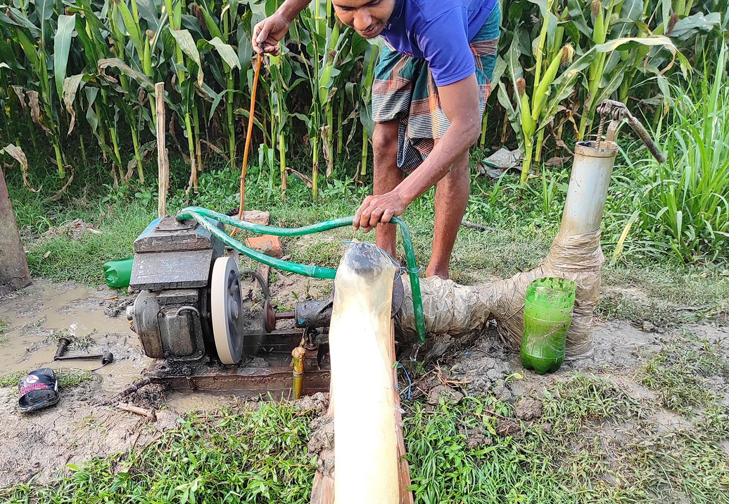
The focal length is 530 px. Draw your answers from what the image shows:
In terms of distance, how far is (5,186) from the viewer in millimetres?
3548

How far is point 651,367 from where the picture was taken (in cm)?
245

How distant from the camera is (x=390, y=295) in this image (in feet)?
6.72

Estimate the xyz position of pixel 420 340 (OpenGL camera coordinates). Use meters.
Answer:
(0.25, -0.40, -2.42)

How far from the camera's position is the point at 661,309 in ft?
9.93

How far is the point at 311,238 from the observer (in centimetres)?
401

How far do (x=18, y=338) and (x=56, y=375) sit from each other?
0.67m

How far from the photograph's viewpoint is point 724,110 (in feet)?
12.2

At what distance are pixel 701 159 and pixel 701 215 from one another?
0.38 meters

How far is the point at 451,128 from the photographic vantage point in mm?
2018

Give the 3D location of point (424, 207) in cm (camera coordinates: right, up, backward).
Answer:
(49, 36, -433)

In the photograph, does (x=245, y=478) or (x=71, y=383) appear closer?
(x=245, y=478)

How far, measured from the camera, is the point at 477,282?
334 cm

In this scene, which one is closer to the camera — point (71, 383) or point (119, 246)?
point (71, 383)

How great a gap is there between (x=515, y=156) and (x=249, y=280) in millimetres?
2612

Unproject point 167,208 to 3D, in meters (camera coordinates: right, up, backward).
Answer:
(-1.70, 0.38, -4.54)

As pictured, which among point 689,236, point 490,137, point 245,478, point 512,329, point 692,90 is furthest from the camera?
point 490,137

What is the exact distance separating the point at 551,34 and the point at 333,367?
337 cm

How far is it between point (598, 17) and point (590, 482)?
3407 mm

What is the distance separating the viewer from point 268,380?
8.32ft

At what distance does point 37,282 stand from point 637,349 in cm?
382

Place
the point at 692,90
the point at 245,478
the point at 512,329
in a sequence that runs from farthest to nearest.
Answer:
the point at 692,90
the point at 512,329
the point at 245,478

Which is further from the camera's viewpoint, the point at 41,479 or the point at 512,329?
the point at 512,329
